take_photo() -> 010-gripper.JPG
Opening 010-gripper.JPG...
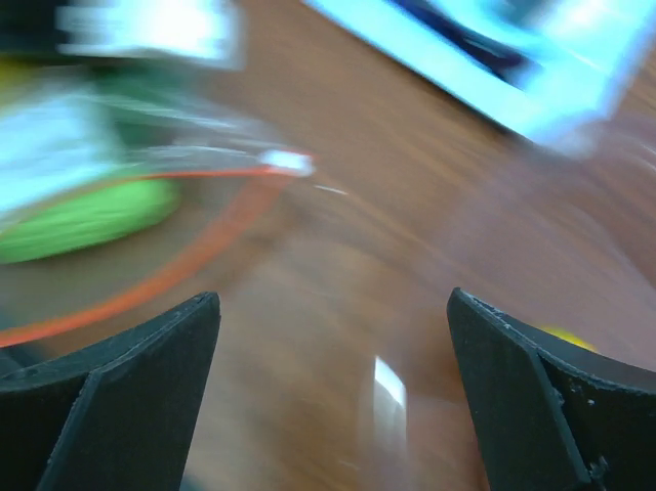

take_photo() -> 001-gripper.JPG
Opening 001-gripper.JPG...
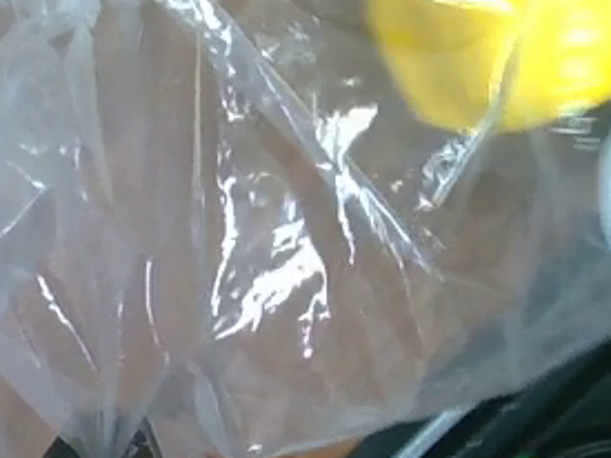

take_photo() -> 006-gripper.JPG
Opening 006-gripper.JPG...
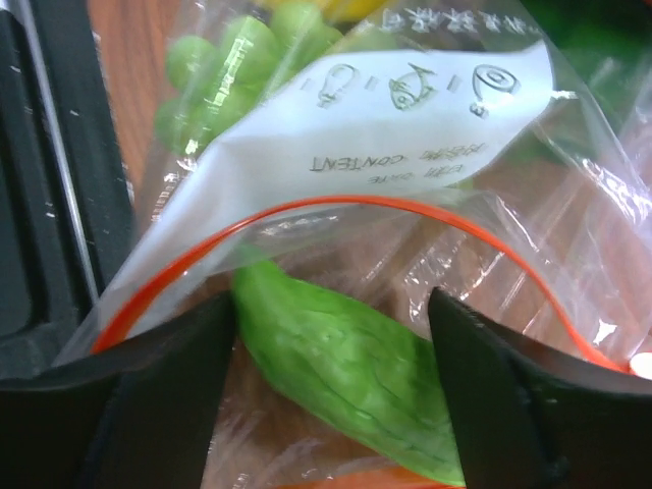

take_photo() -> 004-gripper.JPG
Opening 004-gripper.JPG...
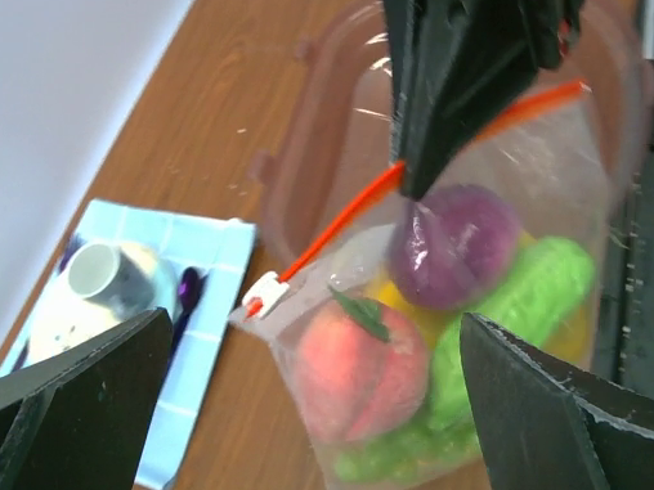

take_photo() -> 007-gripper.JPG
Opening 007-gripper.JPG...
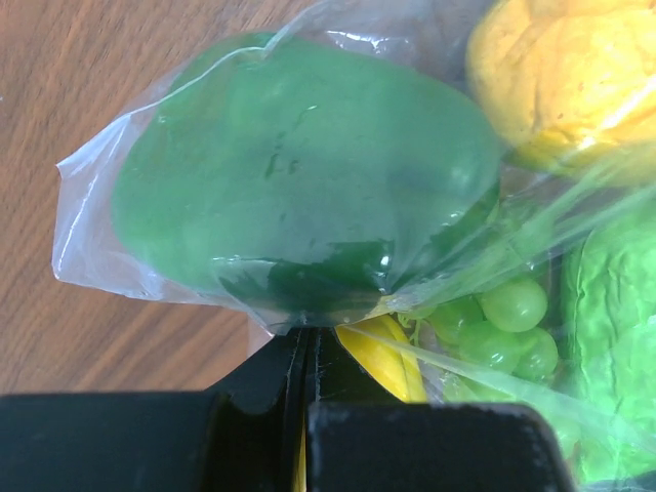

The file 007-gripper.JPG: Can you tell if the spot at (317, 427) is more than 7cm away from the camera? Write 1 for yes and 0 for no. 0
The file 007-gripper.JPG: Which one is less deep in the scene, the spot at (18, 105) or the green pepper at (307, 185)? Looks like the green pepper at (307, 185).
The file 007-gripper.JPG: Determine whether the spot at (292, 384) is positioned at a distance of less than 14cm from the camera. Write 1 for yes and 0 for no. 1
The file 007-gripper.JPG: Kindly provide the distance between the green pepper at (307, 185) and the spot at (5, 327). I'd say 24.7cm.
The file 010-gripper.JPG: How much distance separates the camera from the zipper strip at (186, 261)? 30.5cm from the camera.
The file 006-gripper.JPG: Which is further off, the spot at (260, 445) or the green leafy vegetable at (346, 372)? The spot at (260, 445).
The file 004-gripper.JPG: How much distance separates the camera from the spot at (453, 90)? Depth: 20.1cm.
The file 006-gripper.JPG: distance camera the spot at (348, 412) That's 12.0cm.
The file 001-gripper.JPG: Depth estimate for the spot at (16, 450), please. 27.4cm.
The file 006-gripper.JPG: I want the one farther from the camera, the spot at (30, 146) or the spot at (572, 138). That's the spot at (572, 138).
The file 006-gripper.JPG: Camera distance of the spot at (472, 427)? Roughly 10.3cm from the viewpoint.
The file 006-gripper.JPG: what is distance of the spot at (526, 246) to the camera Approximately 18.6cm.
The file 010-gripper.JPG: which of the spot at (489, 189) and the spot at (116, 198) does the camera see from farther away The spot at (489, 189) is further.
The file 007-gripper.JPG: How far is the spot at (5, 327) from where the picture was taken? 23.5cm or so.
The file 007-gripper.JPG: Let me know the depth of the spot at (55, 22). I'd say 14.5cm.
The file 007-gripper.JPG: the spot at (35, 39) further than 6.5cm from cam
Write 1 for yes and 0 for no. 1
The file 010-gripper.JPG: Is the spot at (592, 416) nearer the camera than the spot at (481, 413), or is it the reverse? The nearer one is the spot at (592, 416).
